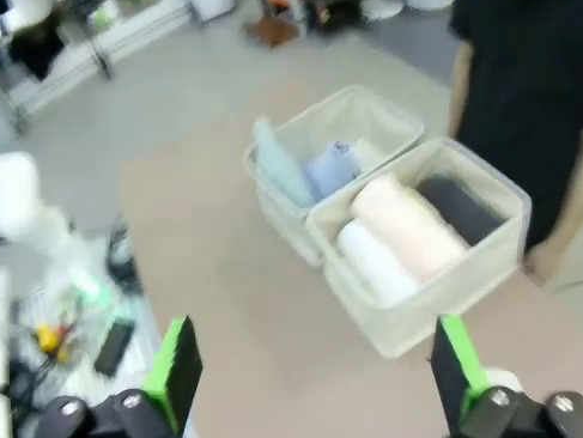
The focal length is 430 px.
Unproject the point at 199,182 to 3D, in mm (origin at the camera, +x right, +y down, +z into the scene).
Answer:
(-219, -86, 1019)

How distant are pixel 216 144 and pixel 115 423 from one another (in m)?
1.040

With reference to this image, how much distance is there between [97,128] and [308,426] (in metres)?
3.109

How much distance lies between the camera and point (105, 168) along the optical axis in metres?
2.724

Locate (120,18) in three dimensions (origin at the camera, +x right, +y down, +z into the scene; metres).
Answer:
(-1.644, -1.892, 3.633)

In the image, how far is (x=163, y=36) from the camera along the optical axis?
13.001 feet

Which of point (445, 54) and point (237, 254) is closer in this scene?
point (237, 254)

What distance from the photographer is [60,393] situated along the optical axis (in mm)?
909

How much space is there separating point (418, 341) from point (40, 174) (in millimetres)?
3200

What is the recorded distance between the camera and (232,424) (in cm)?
63.0

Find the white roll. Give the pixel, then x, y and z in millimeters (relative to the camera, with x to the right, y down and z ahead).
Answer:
(377, 261), at (130, 65, 652)

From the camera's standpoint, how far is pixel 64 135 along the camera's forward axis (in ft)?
10.618

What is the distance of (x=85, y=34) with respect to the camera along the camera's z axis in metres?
3.532

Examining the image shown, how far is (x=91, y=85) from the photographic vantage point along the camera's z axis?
147.25 inches

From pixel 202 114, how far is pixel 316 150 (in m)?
2.078

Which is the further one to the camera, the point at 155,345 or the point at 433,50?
the point at 433,50

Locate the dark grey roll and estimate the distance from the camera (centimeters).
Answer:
(459, 210), 67.9 centimeters

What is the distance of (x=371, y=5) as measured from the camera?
9.997ft

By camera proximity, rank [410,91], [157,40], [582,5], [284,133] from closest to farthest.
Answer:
[582,5]
[284,133]
[410,91]
[157,40]
